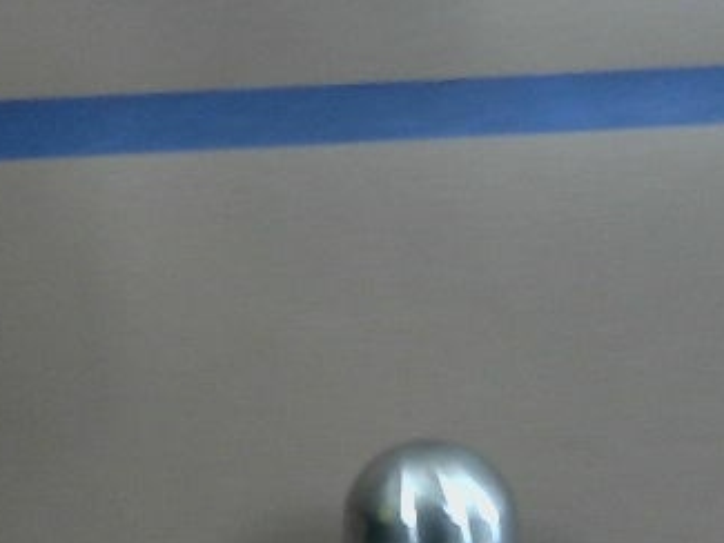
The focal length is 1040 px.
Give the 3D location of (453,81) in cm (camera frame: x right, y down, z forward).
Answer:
(1.5, -3.2, 17.2)

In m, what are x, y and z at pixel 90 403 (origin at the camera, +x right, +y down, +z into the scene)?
(-0.045, 0.022, 0.171)

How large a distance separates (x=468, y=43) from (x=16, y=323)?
0.088 metres

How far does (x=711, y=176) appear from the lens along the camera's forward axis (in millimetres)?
174

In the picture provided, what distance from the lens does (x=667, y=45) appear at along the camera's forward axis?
0.172 metres

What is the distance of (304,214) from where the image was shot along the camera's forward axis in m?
0.172

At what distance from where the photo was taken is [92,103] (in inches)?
6.68

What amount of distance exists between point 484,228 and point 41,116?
0.075 metres

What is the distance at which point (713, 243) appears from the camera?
17.4cm

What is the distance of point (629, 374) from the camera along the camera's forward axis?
175mm

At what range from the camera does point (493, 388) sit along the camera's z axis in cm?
17.4

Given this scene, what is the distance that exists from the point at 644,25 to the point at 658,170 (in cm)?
2.4

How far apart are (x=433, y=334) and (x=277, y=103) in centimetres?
4.6

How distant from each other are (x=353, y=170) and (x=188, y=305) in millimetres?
35

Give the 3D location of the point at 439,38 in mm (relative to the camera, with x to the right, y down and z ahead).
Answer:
(13, -39, 171)

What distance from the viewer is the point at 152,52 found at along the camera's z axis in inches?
6.67

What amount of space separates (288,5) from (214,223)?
0.038 meters

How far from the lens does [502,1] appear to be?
171 millimetres
